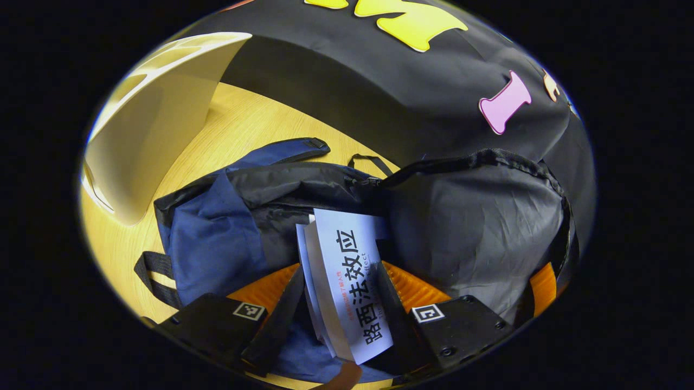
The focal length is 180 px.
What distance is pixel 315,154 from the camera at (cm)? Return JSON. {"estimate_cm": 30.2}
In this photo, does the bag at pixel 217,238 lie less than 20cm from the point the shot was taken from? Return JSON. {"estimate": true}
Could you estimate how far the book at pixel 352,282 is from the camera (cm)? Return JSON. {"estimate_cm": 11.7}
